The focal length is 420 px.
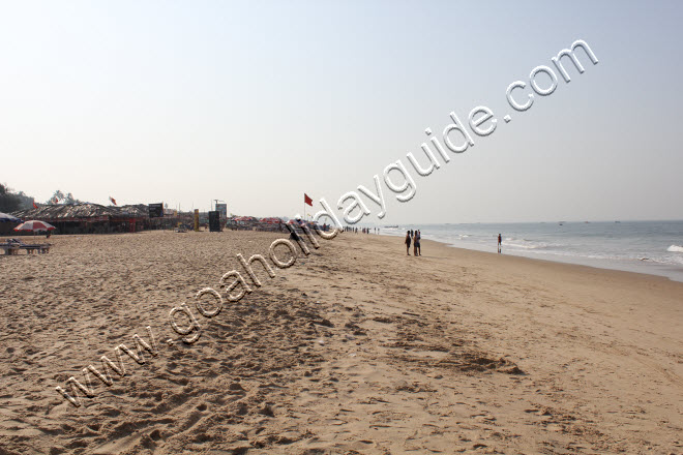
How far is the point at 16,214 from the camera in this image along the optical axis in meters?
43.7

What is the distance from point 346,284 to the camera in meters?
11.2

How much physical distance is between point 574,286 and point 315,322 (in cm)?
1224

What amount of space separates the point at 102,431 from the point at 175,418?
1.94 feet

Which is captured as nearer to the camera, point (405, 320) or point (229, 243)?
point (405, 320)

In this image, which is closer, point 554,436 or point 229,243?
point 554,436

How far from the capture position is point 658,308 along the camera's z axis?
39.3 feet

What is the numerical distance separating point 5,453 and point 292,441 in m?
2.16

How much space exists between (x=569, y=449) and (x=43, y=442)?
4.42 metres

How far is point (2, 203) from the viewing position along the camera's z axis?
6028 centimetres

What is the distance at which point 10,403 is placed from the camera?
13.0ft

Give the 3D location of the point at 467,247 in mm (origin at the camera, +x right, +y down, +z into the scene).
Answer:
(12295, 1973, 41250)

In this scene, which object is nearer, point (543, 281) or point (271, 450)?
point (271, 450)

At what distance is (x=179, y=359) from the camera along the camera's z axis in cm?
538

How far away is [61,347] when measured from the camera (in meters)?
5.52

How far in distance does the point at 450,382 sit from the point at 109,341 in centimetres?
461

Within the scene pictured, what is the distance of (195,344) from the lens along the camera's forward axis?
5898mm

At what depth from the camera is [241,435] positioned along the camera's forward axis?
3699 millimetres

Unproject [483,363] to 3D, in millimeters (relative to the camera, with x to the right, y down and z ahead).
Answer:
(1995, 1908, 5914)

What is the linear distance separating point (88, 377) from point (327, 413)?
106 inches

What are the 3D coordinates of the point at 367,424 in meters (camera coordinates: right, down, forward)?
(0.25, 1.85, 3.96)

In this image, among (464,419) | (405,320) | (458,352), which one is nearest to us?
(464,419)

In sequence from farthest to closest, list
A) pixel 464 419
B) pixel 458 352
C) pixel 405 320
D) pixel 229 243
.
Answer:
pixel 229 243 → pixel 405 320 → pixel 458 352 → pixel 464 419
